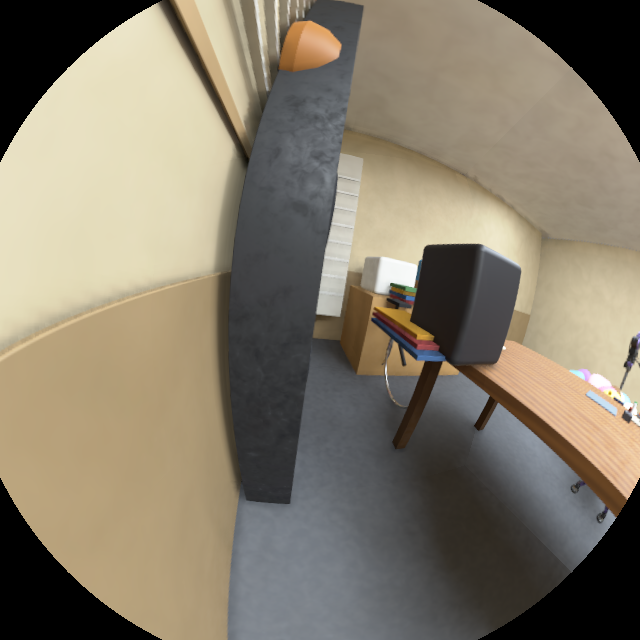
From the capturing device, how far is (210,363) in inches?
17.67

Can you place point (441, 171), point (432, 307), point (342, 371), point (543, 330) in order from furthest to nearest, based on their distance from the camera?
point (543, 330)
point (441, 171)
point (342, 371)
point (432, 307)

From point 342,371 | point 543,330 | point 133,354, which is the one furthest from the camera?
point 543,330

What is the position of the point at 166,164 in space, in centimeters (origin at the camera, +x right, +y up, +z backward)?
(-19.6, 19.9, -17.3)

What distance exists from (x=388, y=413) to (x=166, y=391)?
1.575 metres

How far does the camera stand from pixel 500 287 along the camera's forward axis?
0.548 m

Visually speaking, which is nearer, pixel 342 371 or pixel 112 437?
pixel 112 437

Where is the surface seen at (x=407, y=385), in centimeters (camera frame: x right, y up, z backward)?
(86.3, -64.6, -193.5)

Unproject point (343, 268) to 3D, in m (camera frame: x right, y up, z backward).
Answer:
(0.270, 0.591, -2.411)

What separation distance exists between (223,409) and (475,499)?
53.71 inches

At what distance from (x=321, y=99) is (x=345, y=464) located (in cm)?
150.0

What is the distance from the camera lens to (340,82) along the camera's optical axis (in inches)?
12.24

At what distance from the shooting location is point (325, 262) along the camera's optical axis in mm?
2369

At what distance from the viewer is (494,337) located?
601 millimetres

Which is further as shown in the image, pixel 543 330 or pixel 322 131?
pixel 543 330

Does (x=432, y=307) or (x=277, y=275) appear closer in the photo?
(x=277, y=275)

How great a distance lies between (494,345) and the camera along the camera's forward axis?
612mm

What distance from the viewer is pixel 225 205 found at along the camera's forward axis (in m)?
0.431

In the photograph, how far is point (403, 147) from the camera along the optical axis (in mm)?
2256

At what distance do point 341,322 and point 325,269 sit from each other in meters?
0.806

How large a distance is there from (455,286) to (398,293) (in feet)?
4.060

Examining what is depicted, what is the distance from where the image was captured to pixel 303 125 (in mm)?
351

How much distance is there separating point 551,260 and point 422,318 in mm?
5758
